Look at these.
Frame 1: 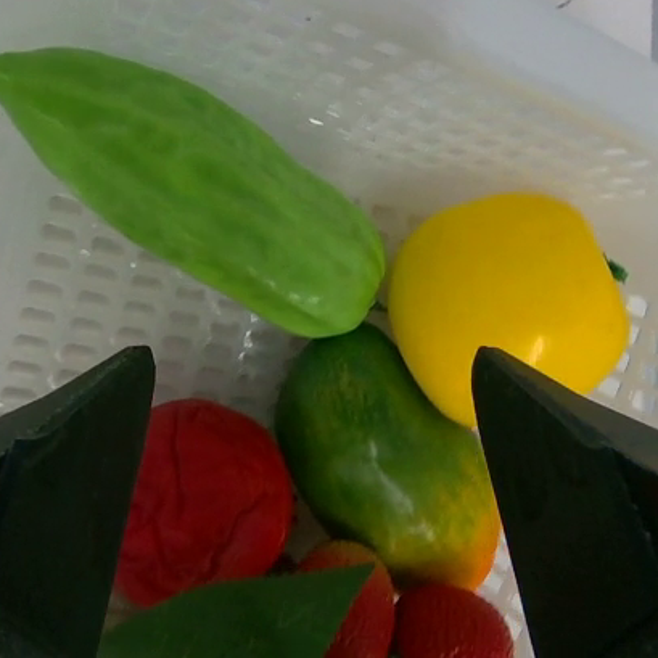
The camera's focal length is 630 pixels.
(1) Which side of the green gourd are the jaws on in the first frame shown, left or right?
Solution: right
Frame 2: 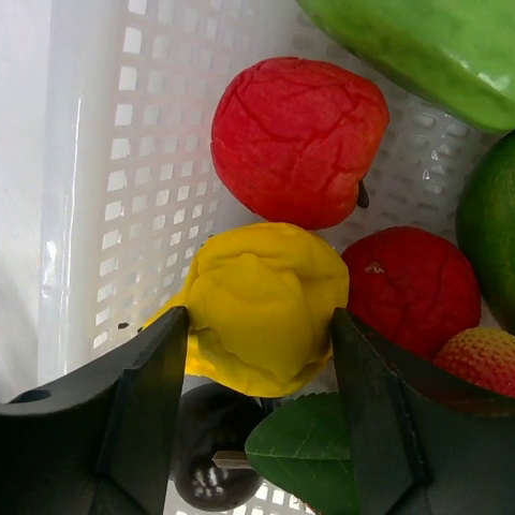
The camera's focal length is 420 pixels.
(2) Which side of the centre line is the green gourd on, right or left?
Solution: right
